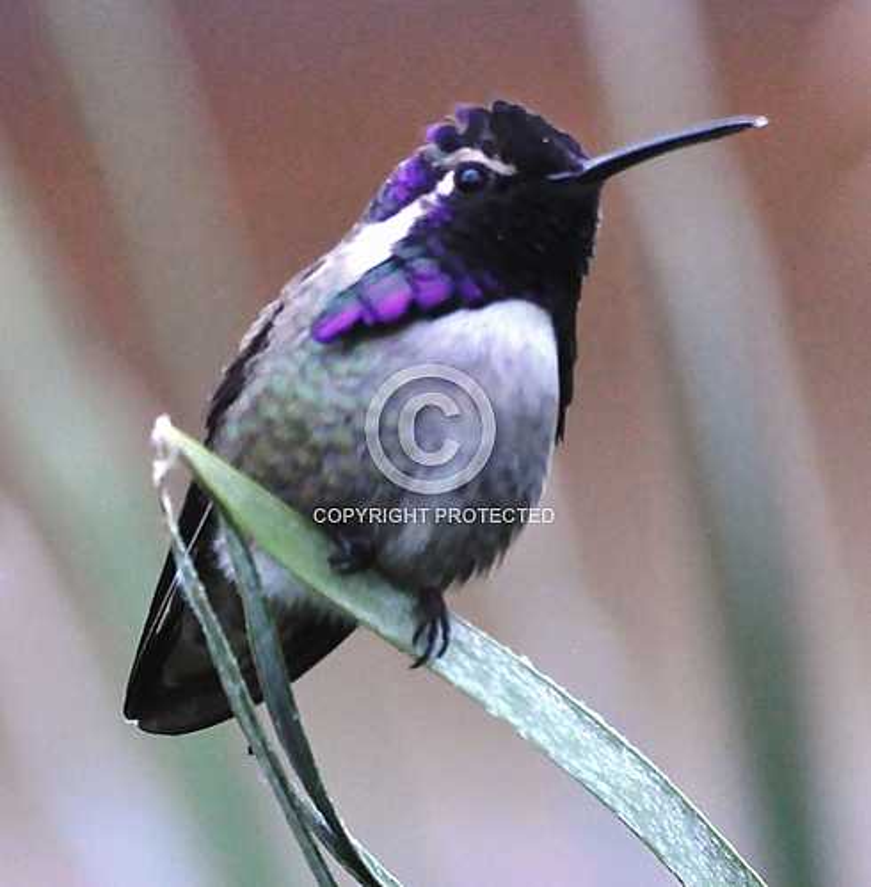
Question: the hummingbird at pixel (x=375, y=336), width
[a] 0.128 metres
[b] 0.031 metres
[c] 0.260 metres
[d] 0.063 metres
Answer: b

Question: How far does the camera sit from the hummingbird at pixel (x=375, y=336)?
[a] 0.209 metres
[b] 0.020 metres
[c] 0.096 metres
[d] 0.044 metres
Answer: a

